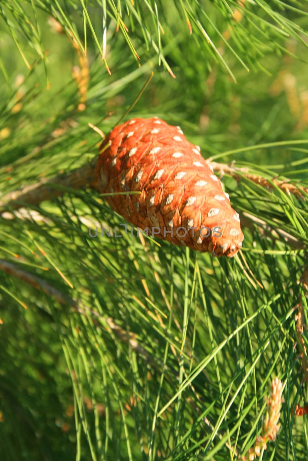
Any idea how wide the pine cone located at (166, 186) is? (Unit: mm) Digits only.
49
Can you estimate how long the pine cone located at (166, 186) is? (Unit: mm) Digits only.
85
